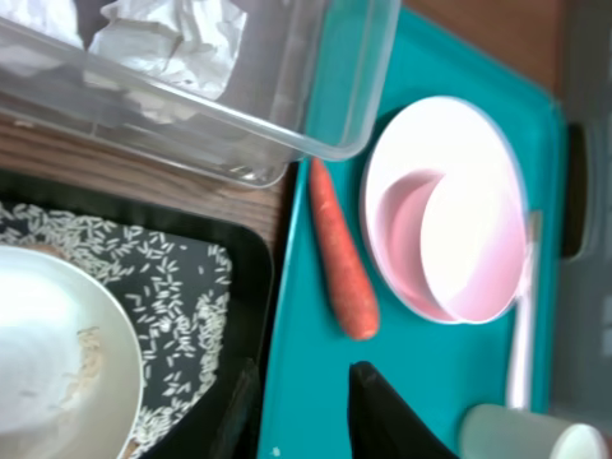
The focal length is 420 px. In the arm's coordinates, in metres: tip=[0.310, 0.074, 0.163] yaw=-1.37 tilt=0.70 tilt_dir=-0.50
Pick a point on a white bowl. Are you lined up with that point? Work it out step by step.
White bowl: at (18, 365)
Where the gripper would land if lowered vertically: (165, 301)
Error right in the picture: about -0.071 m
Error up in the picture: about -0.027 m
Picture right, in the arm's axes = (cos(yaw), sin(yaw)) = (cos(-1.37), sin(-1.37)) = (0.199, -0.980)
Picture up, in the arm's axes = (-sin(yaw), cos(yaw)) = (0.980, 0.199)
Move = error right * picture right + error up * picture up = -0.071 * (0.199, -0.980) + (-0.027) * (0.980, 0.199) = (-0.041, 0.064) m
New position = tip + move = (0.310, 0.074) + (-0.041, 0.064) = (0.269, 0.138) m
Distance to move = sqrt((-0.041)^2 + 0.064^2) = 0.076 m
Lined up (within 0.02 m)? 0.076 >= 0.02, so no
